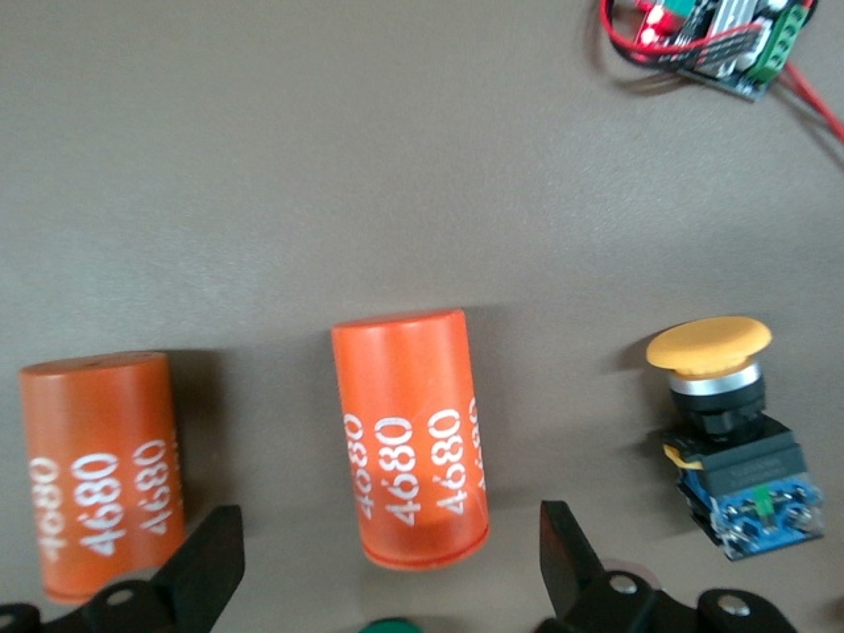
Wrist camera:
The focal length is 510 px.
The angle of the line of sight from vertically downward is 6 deg.
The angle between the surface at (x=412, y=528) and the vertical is 82 deg.
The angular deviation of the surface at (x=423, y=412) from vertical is 70 deg.
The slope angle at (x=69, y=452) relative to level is 9 deg.
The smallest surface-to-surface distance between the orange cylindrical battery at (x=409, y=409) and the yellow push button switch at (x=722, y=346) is 2.5 inches.
